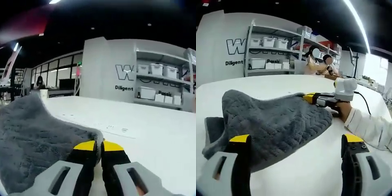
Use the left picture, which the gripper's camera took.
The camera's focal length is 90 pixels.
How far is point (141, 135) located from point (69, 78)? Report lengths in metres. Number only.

3.99

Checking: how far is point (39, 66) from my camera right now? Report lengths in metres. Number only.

4.83

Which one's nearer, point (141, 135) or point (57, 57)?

point (141, 135)

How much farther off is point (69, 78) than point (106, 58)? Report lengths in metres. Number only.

1.26

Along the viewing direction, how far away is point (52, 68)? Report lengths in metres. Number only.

4.28

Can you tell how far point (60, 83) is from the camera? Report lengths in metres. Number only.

3.69

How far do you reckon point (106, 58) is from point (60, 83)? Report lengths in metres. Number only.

2.37

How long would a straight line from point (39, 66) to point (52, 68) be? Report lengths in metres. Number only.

1.69

